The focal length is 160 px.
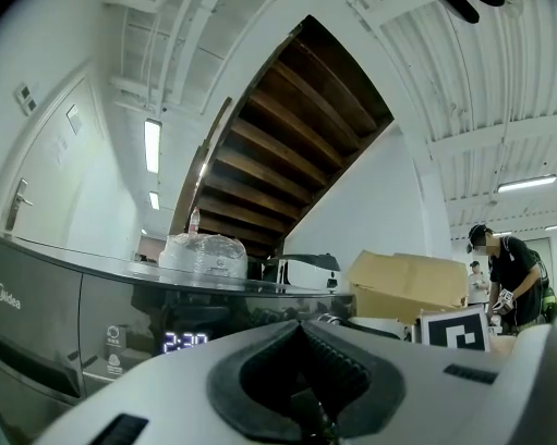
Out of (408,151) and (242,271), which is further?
(408,151)

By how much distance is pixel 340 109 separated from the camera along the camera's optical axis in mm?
1341

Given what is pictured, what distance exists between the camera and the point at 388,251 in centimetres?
120.7

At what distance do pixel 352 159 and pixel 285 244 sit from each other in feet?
4.582

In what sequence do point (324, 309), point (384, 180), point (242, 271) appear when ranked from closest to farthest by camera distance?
point (324, 309), point (242, 271), point (384, 180)

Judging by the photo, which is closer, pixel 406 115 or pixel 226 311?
pixel 226 311

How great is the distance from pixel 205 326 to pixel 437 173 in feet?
9.016

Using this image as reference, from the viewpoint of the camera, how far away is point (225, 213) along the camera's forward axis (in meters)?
1.787

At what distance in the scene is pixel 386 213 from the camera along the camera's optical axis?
1.309 metres

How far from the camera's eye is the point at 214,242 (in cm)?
99.8

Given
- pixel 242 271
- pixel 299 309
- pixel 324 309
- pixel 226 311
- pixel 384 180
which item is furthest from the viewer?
pixel 384 180

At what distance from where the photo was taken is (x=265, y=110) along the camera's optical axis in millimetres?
1194

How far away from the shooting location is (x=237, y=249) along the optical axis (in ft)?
3.564

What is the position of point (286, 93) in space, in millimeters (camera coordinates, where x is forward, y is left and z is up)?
(1164, -39, 1045)

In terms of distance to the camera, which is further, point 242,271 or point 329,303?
point 242,271

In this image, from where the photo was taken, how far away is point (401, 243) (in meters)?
1.138

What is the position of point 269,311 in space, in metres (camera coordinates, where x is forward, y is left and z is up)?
(0.151, 0.010, -0.089)

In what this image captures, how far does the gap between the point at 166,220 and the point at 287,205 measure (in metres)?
4.134

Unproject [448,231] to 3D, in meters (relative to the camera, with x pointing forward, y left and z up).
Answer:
(1.390, -2.028, -0.046)

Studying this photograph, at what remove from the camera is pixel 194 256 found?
921 millimetres

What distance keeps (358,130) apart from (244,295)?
1908 mm

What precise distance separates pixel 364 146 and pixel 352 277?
1.462 meters

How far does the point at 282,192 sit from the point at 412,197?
1309 millimetres
